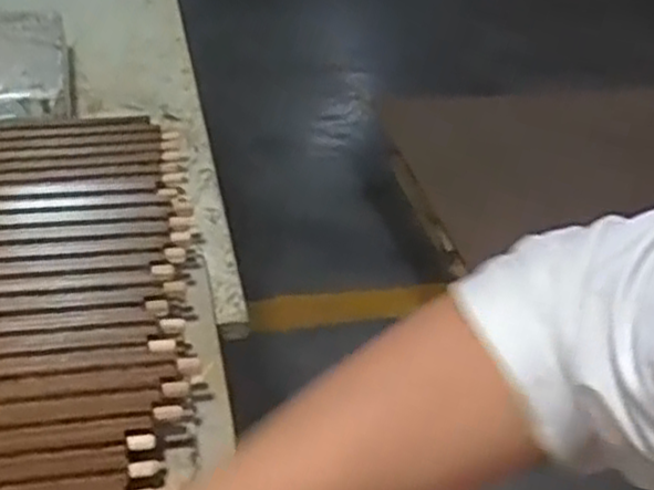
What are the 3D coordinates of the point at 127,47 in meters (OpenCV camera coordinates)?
(-0.249, -0.248, 1.029)

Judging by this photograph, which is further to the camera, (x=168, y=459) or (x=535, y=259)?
(x=168, y=459)

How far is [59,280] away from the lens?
582mm

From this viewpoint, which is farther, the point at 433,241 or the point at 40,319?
the point at 433,241

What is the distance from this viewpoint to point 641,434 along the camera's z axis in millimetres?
288

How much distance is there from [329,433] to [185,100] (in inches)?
26.89

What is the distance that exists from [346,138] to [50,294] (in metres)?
2.393

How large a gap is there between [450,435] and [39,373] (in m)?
0.296

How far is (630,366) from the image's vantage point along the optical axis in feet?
0.915

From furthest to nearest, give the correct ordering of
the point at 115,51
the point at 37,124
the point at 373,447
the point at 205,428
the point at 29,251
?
the point at 115,51, the point at 37,124, the point at 29,251, the point at 205,428, the point at 373,447

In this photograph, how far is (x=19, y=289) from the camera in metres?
0.571

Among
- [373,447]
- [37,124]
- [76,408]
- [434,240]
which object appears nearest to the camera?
[373,447]

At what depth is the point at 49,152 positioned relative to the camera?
0.756 m

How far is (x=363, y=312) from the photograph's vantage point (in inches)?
82.45

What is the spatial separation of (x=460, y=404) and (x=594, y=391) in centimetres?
5.5

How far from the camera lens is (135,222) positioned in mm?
643

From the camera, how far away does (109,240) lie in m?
0.620

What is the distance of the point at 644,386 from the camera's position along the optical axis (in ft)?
0.901

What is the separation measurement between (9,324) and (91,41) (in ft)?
1.924

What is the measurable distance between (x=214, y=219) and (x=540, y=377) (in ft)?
1.579

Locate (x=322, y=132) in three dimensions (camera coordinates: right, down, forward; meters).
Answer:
(-0.016, -0.405, 2.943)

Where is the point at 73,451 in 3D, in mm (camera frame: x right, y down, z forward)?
(-144, 117, 470)

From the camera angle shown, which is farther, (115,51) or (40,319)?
(115,51)
